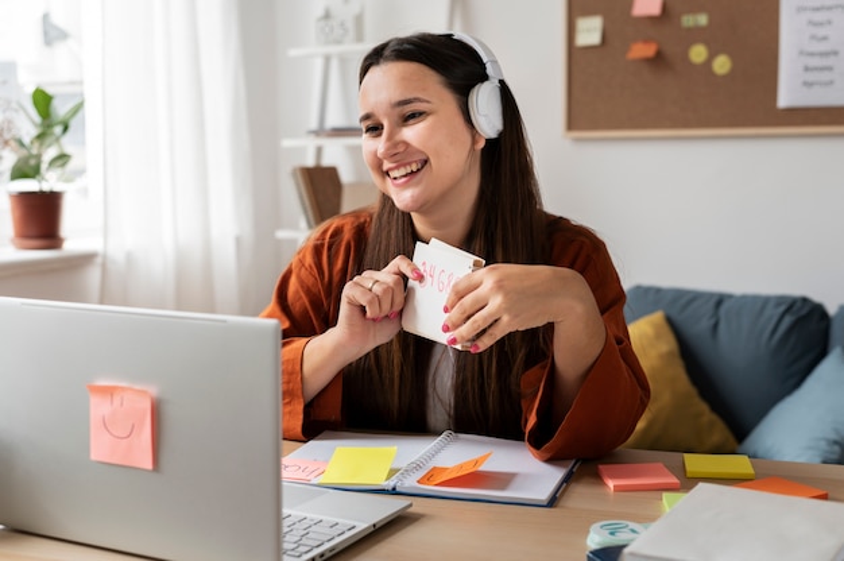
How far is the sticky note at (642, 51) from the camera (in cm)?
298.2
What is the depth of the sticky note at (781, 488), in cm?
126.5
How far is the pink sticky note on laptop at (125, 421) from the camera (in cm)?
102.4
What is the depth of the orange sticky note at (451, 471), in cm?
131.3
